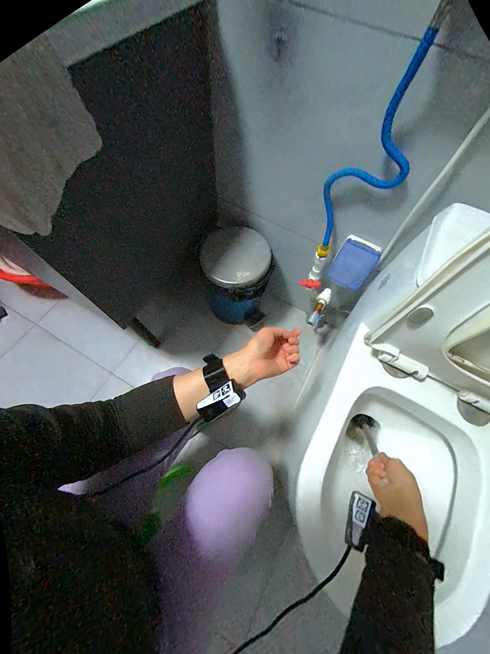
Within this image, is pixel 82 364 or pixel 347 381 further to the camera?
pixel 82 364

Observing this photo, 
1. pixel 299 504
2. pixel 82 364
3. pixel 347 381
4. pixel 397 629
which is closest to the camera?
pixel 397 629

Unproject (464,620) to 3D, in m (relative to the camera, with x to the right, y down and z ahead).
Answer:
(0.351, 0.470, 0.373)

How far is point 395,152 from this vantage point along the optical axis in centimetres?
42.3

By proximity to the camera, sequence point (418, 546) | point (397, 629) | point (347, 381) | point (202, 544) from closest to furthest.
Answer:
point (397, 629), point (418, 546), point (202, 544), point (347, 381)

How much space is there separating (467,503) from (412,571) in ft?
0.944

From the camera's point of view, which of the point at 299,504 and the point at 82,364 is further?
the point at 82,364

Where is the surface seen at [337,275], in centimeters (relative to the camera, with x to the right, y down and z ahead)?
(27.0, -14.9, 68.2)

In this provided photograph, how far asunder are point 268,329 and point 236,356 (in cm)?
7.5

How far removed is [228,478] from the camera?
0.431m

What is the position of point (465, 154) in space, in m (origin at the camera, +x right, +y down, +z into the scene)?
(0.369, -0.289, 0.390)

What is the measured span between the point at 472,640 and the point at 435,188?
1.534 m

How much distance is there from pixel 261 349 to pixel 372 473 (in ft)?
1.040

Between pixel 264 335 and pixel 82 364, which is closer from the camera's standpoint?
pixel 264 335

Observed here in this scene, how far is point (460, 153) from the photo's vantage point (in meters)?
0.382

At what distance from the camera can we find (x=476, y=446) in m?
0.470

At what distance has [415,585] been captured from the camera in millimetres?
283

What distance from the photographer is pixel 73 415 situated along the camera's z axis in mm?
317

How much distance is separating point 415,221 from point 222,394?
0.540 meters

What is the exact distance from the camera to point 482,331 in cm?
32.7

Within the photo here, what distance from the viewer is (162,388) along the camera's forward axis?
15.40 inches

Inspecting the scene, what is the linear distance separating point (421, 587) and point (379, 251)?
61.2 cm

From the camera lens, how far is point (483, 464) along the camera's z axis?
460mm
